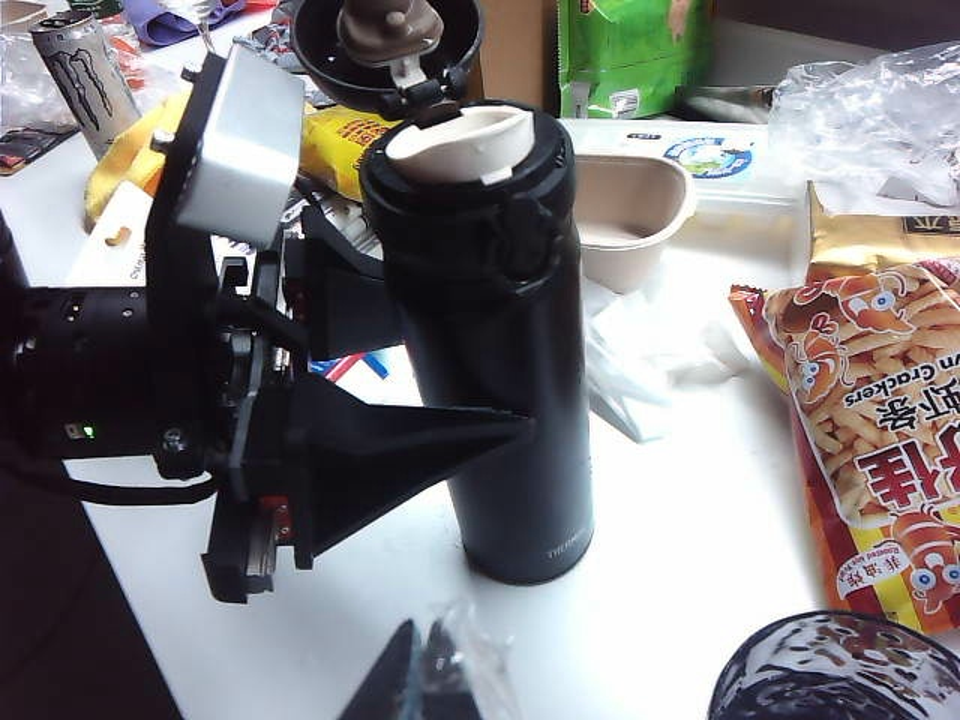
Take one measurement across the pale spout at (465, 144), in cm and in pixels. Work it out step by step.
Physical span ≈ 4.1 cm
Edge pixels: (387, 144), (533, 144)
Apparent span = 533 − 387 = 146 px
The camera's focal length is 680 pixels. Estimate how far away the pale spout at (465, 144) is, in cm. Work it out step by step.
Distance from the camera = focal length × physical span / apparent span = 680 × 4.1 / 146 = 19.1 cm
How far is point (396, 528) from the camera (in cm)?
34.6
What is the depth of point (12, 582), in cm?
120.5
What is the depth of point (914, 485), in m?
0.276
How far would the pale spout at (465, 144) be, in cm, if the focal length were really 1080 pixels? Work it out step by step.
Distance from the camera = focal length × physical span / apparent span = 1080 × 4.1 / 146 = 30.3 cm
